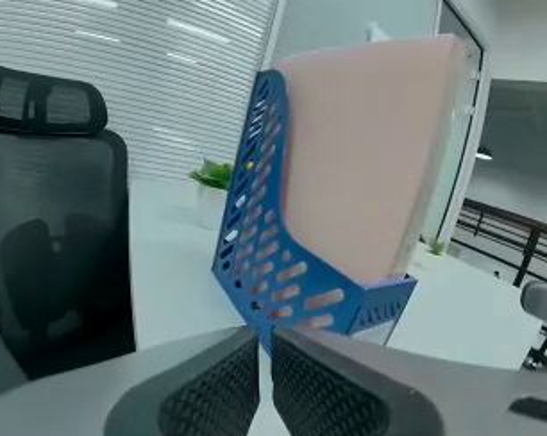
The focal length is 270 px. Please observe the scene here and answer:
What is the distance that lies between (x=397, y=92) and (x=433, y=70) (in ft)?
0.10

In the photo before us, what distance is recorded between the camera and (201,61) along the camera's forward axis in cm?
83.4

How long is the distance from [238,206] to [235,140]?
2.298 ft

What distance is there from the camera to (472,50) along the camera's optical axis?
5.846ft

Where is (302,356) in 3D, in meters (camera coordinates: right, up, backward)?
(0.010, -0.048, -0.089)

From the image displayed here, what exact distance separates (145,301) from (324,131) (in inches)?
10.79

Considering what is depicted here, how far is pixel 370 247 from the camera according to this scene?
208 millimetres

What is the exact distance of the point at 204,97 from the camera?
34.79 inches

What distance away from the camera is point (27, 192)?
49.2 cm

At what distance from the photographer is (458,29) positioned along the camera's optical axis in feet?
5.28

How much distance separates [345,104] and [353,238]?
0.390 ft

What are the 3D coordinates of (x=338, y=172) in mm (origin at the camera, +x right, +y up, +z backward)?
(58, 40, -232)

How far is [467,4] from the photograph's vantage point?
1522mm

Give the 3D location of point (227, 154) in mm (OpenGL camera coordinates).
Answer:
(-174, 242, -999)

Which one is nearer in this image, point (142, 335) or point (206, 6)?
point (142, 335)

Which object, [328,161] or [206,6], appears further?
[206,6]

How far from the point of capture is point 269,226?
0.29m

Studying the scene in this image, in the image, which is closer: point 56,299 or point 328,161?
point 328,161

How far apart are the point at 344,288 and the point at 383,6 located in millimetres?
1600

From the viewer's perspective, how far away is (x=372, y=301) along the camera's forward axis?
193 millimetres

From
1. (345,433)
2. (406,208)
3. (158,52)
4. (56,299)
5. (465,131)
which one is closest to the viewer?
(345,433)

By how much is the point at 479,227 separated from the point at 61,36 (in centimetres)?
429.7

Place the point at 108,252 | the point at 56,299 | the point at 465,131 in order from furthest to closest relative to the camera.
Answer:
the point at 465,131
the point at 108,252
the point at 56,299
